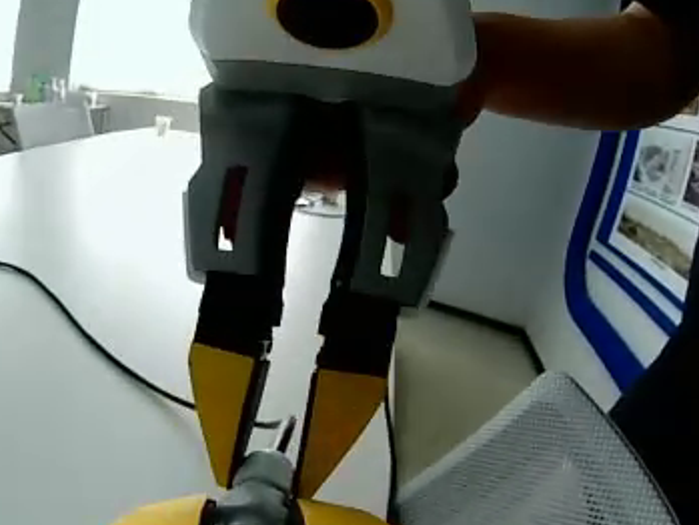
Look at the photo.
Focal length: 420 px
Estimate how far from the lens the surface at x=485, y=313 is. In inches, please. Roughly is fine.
It's about 100in away.

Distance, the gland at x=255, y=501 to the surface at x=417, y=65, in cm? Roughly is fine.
Roughly 13cm in a straight line.

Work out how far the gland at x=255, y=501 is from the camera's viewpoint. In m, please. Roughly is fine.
Close to 0.11m.

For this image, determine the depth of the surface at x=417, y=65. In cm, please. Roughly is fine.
I'd say 10cm.

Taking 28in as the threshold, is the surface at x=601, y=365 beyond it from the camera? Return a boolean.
true

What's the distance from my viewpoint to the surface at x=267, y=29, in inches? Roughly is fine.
Roughly 4in.

